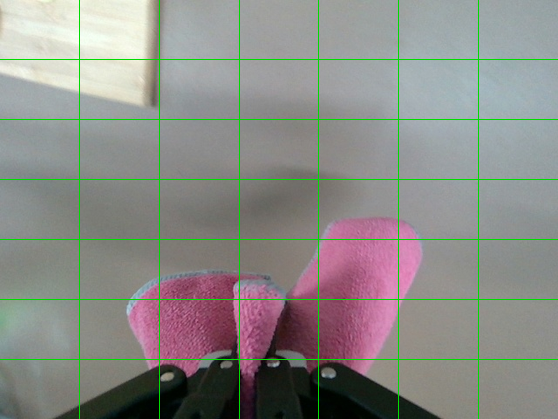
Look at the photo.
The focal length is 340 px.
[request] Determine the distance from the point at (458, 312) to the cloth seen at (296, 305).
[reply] 37.9 cm.
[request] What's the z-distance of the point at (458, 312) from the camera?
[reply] 45.6 cm.
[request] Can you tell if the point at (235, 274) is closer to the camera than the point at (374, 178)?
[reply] Yes.
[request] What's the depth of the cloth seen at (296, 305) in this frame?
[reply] 17.1 cm.
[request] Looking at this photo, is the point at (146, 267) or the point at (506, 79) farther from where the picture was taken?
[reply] The point at (146, 267).
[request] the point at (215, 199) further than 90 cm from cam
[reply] No.
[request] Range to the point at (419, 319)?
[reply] 47.4 cm.
